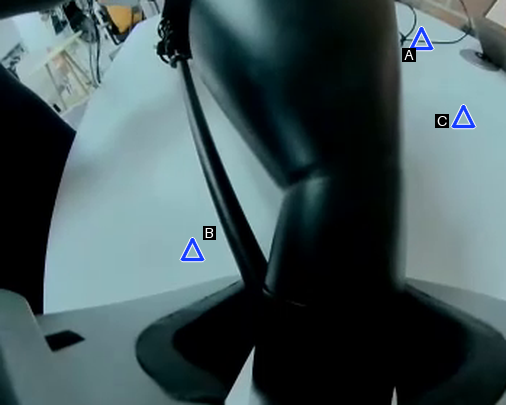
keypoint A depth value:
18.8 cm
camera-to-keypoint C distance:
12.0 cm
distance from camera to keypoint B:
15.0 cm
